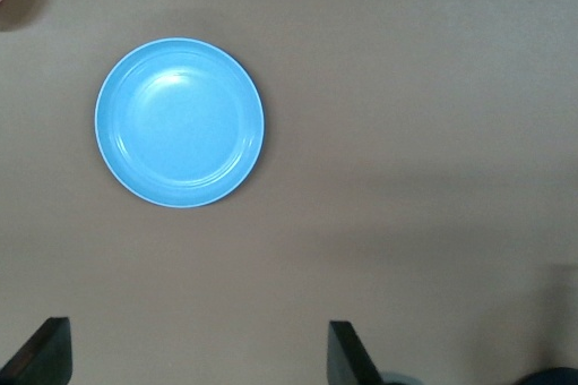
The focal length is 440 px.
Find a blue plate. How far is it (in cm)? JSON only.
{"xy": [178, 119], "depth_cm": 52.8}
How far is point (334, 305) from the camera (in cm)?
57.0
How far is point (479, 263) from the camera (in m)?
0.552
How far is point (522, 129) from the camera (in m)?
0.518
